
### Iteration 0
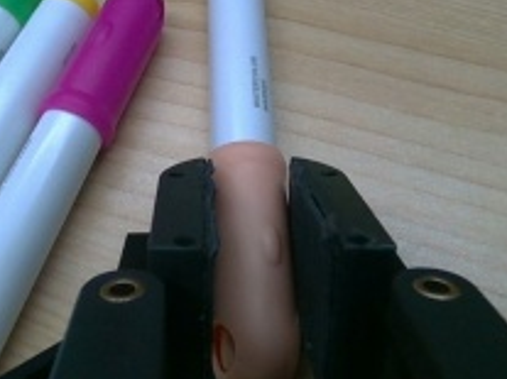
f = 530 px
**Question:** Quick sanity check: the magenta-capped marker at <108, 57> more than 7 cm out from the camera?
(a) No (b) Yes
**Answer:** (b) Yes

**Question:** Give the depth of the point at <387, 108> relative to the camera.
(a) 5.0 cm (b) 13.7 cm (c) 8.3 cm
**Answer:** (b) 13.7 cm

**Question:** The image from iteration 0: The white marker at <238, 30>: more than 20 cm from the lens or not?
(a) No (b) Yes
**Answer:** (a) No

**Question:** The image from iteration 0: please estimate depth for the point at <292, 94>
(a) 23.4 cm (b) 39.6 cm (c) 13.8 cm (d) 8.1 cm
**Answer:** (c) 13.8 cm


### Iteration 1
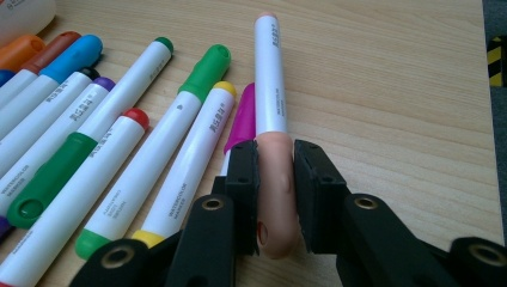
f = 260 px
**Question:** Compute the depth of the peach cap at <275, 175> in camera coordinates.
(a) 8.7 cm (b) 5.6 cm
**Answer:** (a) 8.7 cm

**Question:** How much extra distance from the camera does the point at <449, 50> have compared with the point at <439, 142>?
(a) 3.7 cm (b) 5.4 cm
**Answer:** (a) 3.7 cm


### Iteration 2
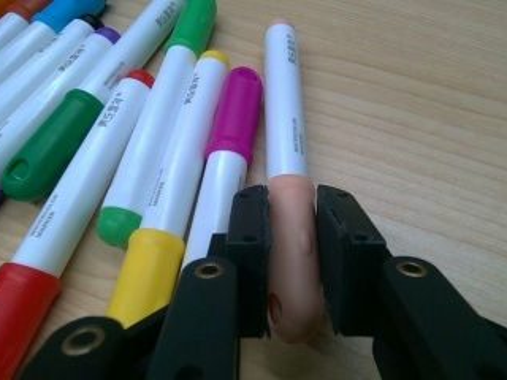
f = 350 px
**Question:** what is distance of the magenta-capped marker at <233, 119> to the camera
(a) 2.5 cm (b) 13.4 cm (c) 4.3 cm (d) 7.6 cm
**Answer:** (b) 13.4 cm

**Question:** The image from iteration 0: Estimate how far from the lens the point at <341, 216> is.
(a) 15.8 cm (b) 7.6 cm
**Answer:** (b) 7.6 cm

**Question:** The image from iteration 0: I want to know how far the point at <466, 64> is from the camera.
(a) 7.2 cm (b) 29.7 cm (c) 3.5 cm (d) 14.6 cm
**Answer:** (d) 14.6 cm

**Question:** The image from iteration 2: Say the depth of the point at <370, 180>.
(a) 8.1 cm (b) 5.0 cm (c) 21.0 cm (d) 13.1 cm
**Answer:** (d) 13.1 cm

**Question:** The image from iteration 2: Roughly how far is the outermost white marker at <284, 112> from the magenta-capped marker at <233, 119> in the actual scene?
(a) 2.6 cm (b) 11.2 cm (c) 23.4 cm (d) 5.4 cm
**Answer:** (a) 2.6 cm

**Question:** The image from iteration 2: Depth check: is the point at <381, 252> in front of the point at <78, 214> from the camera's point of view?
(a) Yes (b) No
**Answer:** (a) Yes

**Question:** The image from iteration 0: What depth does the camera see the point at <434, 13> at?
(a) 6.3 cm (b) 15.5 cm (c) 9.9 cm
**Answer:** (b) 15.5 cm

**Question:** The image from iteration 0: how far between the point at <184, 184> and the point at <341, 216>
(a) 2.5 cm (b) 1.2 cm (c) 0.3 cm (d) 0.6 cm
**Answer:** (a) 2.5 cm

